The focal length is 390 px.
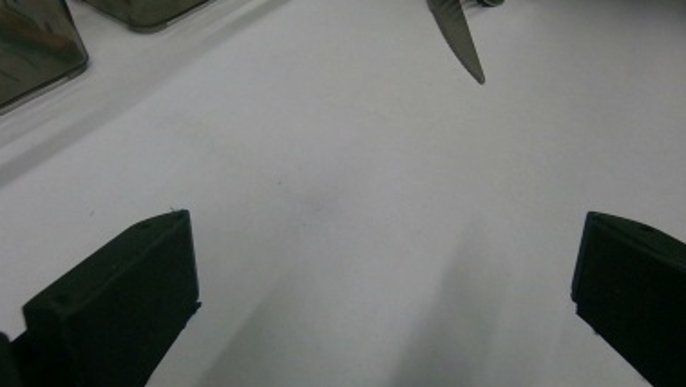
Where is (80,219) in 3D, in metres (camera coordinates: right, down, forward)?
(-0.086, 0.009, 0.129)

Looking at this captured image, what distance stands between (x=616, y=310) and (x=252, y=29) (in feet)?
0.65

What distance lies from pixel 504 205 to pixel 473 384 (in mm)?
72

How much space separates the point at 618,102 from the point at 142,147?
0.785 ft

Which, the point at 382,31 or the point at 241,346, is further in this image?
the point at 382,31

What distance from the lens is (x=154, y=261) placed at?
72mm

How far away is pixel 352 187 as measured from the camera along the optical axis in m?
0.15

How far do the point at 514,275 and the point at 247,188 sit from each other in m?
0.10

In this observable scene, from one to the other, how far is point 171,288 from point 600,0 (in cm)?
35.8

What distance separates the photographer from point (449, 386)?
0.11m

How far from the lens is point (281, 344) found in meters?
0.11

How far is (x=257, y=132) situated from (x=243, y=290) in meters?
0.07

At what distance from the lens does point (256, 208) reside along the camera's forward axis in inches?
5.52

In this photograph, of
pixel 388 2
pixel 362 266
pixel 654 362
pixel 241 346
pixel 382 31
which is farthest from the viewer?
pixel 388 2

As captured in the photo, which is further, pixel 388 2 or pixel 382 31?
pixel 388 2

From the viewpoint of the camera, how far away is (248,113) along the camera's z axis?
0.554ft

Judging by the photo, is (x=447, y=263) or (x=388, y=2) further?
(x=388, y=2)

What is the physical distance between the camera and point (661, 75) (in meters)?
0.24

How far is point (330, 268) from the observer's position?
0.426 ft

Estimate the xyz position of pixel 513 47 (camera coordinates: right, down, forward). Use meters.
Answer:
(0.102, -0.087, 0.233)

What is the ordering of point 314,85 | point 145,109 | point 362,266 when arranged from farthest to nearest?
point 314,85
point 145,109
point 362,266

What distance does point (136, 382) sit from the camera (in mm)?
68

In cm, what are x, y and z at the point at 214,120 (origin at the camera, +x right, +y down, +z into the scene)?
(-5.3, -3.0, 16.4)
